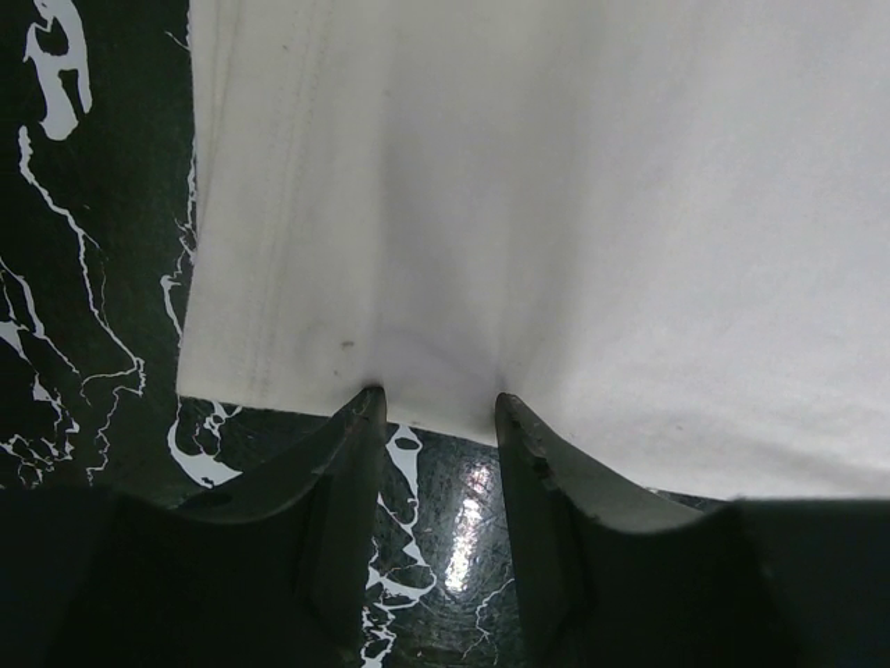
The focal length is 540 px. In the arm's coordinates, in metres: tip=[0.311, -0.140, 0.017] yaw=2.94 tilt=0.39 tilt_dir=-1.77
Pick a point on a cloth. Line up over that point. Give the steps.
Cloth: at (607, 212)
Going straight down, the gripper lands at: (440, 397)
Error right in the picture ~ 0.039 m
Error up in the picture ~ 0.054 m
Picture right, in the arm's axes = (cos(yaw), sin(yaw)) = (cos(2.94), sin(2.94)) = (-0.980, 0.200)
Picture up, in the arm's axes = (-sin(yaw), cos(yaw)) = (-0.200, -0.980)
Move = error right * picture right + error up * picture up = 0.039 * (-0.980, 0.200) + 0.054 * (-0.200, -0.980) = (-0.049, -0.045) m
Target = tip + move = (0.311, -0.140) + (-0.049, -0.045) = (0.262, -0.185) m
Length of the move = sqrt((-0.049)**2 + (-0.045)**2) = 0.067 m
Lined up before the move (within 0.02 m)? 0.067 >= 0.02, so no
